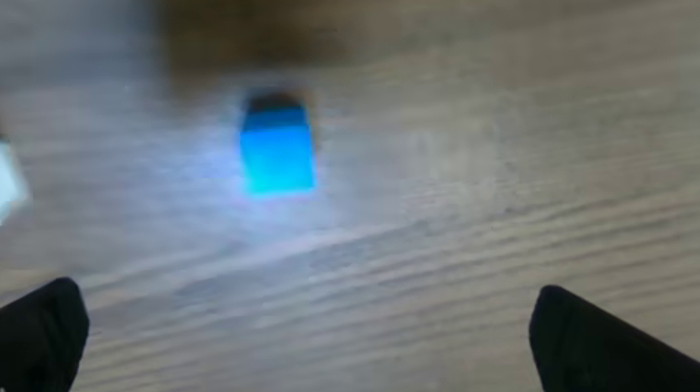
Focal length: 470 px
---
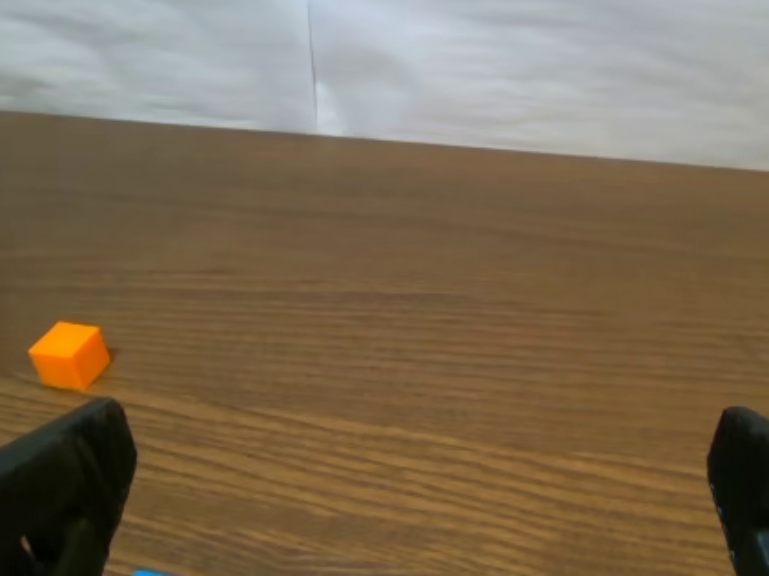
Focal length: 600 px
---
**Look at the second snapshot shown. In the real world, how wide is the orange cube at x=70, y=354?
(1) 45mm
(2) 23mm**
1

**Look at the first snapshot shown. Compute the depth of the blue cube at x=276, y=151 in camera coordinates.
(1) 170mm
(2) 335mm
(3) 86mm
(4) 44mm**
1

